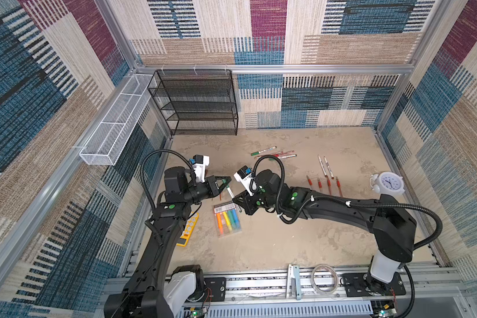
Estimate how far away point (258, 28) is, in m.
0.840
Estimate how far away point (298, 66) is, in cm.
97.2
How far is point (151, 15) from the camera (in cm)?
80.0
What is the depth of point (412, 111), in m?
0.985
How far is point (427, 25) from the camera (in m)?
0.842
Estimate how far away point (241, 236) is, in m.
0.870
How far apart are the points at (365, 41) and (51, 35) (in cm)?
103.3
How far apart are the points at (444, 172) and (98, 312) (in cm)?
129.8
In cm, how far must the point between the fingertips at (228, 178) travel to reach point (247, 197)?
13.4
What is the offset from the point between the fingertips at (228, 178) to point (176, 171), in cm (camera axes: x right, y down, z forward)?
-12.2, -4.0, -15.6
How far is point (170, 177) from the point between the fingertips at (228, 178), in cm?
22.7
